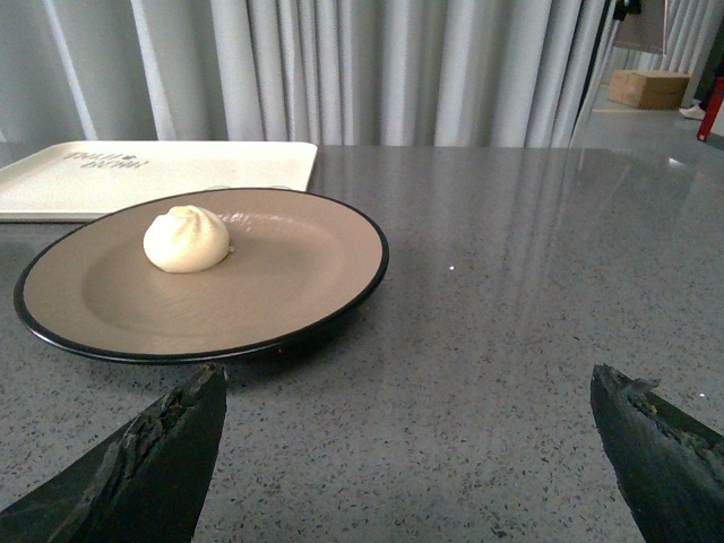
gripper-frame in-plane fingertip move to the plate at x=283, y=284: left by 63 millimetres and down by 90 millimetres
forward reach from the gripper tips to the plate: 190 millimetres
